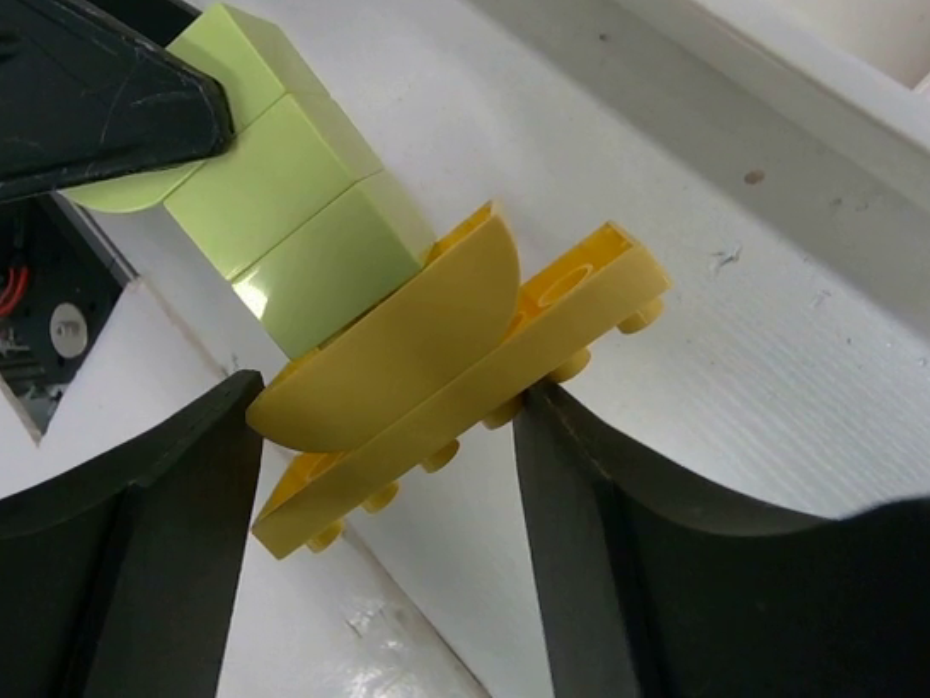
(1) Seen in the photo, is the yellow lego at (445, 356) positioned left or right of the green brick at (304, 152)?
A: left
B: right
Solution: B
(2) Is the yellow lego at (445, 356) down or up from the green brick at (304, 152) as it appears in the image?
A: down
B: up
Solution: A
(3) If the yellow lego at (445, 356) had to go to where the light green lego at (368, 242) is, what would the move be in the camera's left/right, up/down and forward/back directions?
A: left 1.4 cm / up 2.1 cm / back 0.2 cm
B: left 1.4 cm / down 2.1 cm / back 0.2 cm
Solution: A
